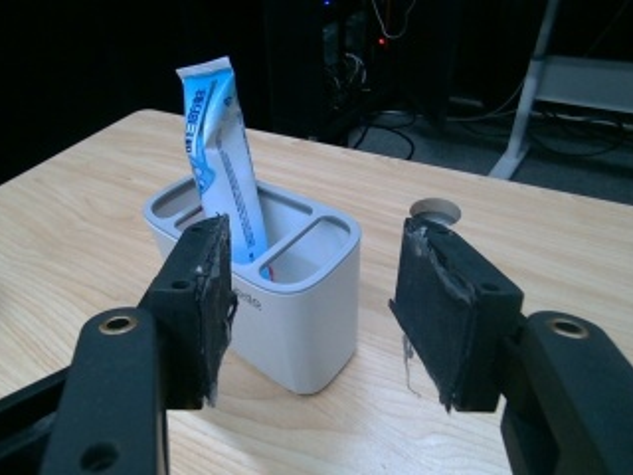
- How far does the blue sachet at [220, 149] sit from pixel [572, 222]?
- 34.0 centimeters.
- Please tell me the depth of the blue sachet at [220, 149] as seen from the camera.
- 26.9 centimeters.
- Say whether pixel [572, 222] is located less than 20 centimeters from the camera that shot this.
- No.
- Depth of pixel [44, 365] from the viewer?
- 33.2 centimeters.
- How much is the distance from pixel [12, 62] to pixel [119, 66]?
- 22.8 centimeters.
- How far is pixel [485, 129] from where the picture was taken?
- 188.3 centimeters.
